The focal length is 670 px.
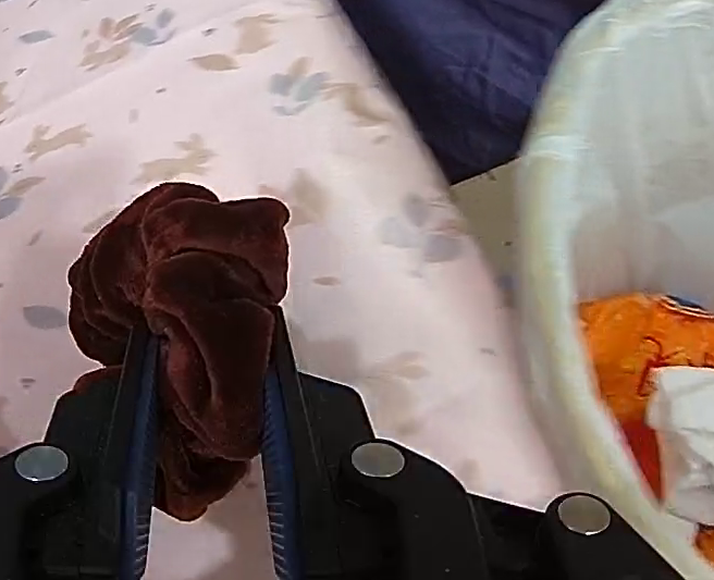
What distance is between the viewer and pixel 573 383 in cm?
16.1

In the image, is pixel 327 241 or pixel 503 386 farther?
pixel 327 241

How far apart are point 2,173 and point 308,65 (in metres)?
0.128

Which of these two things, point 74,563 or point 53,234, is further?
point 53,234

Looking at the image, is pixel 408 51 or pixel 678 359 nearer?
pixel 678 359

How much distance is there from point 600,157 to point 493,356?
0.107 metres

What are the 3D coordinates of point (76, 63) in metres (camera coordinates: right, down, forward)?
(-0.120, -0.097, 0.262)

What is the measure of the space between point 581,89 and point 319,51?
10.1 centimetres

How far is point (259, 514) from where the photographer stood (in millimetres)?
173

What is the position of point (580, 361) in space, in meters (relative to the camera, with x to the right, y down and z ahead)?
(0.056, 0.019, 0.163)

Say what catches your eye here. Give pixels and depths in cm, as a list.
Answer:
- dark red velvet scrunchie (185, 286): 11.0 cm

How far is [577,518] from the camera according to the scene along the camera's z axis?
0.076 metres

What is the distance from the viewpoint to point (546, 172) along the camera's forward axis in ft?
0.637

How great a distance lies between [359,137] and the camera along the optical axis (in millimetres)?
224

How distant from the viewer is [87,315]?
0.119 m

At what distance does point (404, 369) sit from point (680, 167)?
20.5 centimetres

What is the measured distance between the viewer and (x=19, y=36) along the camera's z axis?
0.280 m

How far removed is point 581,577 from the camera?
0.223ft
